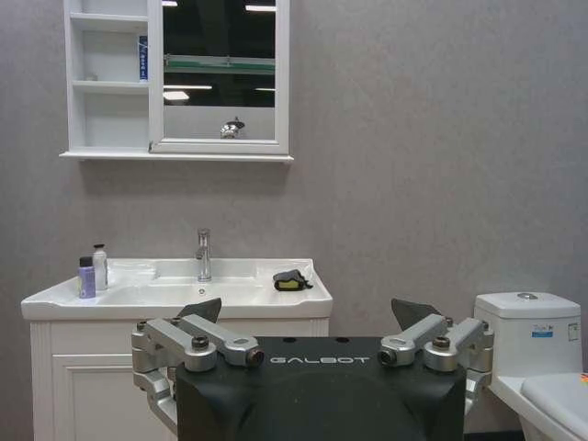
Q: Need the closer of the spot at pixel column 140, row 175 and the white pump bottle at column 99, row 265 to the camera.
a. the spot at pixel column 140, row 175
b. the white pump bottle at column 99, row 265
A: b.
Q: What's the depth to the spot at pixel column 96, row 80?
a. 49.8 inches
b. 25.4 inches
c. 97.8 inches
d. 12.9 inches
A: a.
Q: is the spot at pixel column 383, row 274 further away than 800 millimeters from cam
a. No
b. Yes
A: b.
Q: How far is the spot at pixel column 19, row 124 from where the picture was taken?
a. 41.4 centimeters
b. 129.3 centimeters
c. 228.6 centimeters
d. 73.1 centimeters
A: b.
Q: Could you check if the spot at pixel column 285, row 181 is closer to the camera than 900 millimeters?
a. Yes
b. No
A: b.
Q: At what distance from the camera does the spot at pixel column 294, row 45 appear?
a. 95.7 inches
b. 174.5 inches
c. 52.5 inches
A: c.
